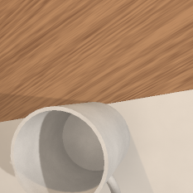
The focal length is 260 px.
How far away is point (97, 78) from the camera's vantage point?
0.976 ft

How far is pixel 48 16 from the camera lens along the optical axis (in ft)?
1.027

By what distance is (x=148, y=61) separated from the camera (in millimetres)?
282

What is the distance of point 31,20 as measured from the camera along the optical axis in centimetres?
31.9

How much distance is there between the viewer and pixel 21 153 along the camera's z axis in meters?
0.217

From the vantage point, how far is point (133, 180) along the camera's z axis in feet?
0.935

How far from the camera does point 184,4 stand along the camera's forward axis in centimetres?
27.3
